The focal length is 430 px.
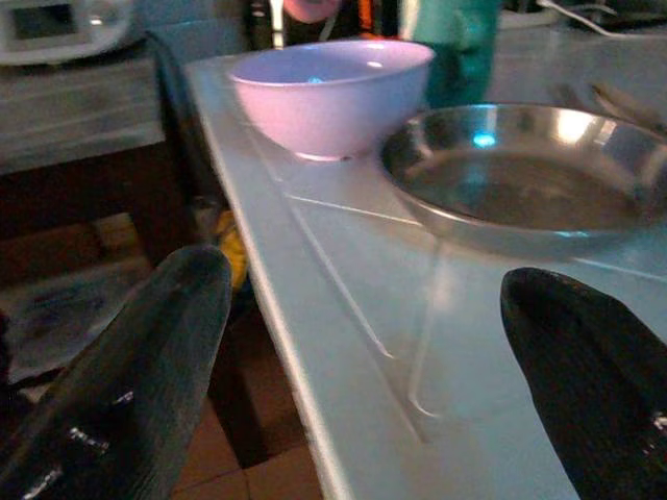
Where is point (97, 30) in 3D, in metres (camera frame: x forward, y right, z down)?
(0.657, -0.370, -0.341)

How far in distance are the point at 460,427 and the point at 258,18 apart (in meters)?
0.767

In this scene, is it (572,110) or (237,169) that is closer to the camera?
(572,110)

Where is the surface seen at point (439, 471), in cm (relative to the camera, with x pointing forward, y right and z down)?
(11.9, 3.0, 6.3)

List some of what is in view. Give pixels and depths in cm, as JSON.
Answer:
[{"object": "tabletop", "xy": [344, 303], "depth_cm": 18.0}]

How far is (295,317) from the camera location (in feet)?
0.580

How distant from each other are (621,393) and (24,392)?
1000mm

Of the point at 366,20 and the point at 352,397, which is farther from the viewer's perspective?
the point at 366,20

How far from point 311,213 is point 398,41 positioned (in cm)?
17.1

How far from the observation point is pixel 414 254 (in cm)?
20.5

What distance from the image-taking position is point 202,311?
0.081 metres

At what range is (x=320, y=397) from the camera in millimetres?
143

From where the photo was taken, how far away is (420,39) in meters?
0.327

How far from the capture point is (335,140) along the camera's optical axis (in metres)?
0.271

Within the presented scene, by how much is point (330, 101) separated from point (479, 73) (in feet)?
0.484

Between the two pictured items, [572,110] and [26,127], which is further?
[26,127]

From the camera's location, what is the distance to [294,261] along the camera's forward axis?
20.8cm

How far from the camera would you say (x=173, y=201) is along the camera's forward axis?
0.464 metres
